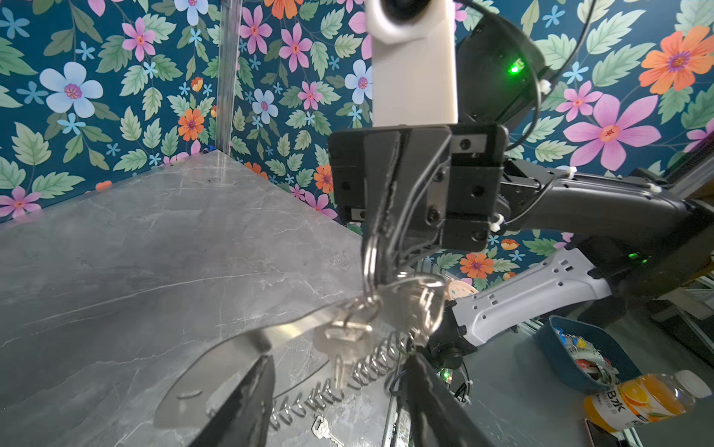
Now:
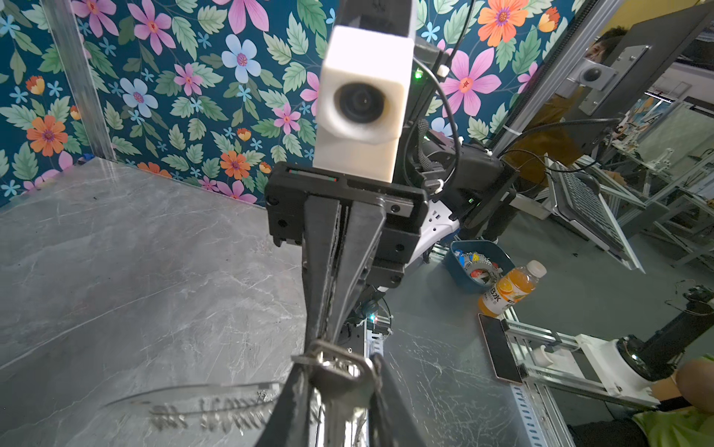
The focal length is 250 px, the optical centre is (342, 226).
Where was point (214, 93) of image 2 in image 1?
[328, 110]
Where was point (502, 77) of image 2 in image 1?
[663, 130]
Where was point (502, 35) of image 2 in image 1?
[674, 83]
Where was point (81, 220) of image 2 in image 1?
[195, 196]
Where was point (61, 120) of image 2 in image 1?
[203, 115]
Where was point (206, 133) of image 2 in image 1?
[310, 145]
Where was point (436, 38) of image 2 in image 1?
[581, 79]
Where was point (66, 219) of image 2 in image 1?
[185, 193]
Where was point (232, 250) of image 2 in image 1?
[310, 256]
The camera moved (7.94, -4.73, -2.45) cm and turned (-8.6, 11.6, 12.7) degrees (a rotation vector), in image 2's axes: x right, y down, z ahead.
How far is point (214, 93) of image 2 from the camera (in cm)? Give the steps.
In image 1: (328, 110)
Lens distortion: small, but non-square pixels can throw off triangulation
Estimated depth: about 61.8 cm
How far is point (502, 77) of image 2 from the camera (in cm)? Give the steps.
In image 1: (663, 130)
Lens distortion: small, but non-square pixels can throw off triangulation
Estimated depth: about 54.6 cm
